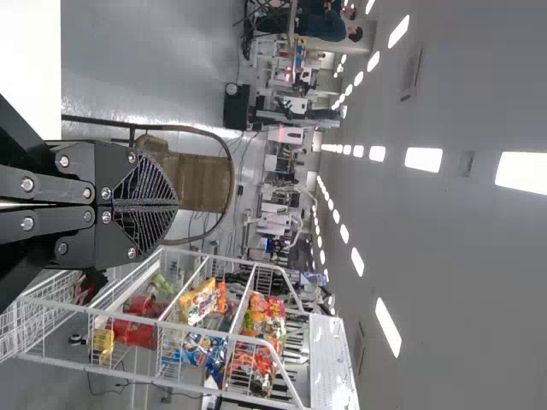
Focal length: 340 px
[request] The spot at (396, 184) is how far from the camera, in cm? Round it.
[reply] Roughly 543 centimetres
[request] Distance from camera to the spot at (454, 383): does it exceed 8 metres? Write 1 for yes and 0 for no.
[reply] 0
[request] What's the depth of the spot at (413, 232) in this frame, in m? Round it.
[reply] Roughly 4.46 metres
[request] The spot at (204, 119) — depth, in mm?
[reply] Roughly 3581 millimetres
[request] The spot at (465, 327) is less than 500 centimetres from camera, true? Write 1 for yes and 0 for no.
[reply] 1
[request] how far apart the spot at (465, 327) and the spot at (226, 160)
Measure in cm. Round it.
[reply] Roughly 260 centimetres
